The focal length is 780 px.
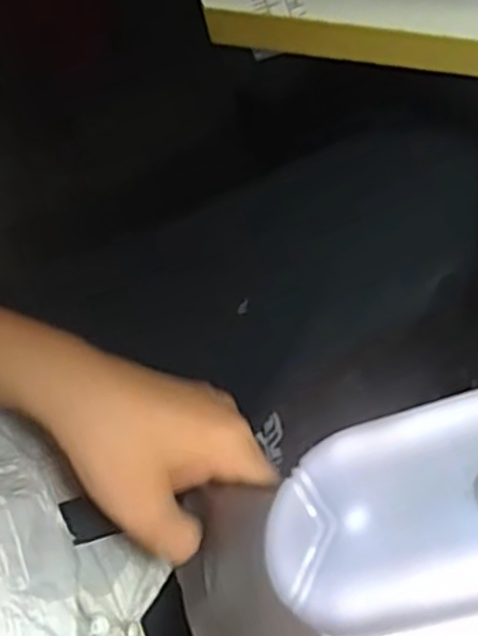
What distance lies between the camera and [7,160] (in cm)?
145.8

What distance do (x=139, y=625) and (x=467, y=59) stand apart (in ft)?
1.151

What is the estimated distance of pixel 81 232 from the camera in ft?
5.169

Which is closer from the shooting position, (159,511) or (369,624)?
(369,624)

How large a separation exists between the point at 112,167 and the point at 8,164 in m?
0.182

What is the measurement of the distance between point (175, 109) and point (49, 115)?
216 millimetres

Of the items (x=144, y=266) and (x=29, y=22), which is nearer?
(x=29, y=22)

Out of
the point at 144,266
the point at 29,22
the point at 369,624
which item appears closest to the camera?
the point at 369,624

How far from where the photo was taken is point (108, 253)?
1.606 m

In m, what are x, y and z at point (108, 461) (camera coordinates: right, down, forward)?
(-0.058, 0.065, 0.364)

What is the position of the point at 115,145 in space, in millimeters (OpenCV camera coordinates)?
(-223, -317, 1456)

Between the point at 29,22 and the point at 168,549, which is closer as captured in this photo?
the point at 168,549

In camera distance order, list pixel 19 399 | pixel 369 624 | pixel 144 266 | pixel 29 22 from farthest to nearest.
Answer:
pixel 144 266 → pixel 29 22 → pixel 19 399 → pixel 369 624

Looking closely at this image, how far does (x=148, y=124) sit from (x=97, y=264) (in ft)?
1.094

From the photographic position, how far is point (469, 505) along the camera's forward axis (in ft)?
0.334

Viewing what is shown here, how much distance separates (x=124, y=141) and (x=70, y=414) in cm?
115.2

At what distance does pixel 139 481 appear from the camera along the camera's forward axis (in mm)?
365

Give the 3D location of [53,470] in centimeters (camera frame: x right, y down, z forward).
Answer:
(-9.6, 7.9, 42.4)

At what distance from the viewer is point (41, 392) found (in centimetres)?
36.4

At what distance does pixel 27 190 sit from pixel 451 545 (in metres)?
1.490

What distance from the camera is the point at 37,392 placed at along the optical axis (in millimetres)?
364

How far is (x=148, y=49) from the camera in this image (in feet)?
4.207

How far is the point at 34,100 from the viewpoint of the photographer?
4.469 feet
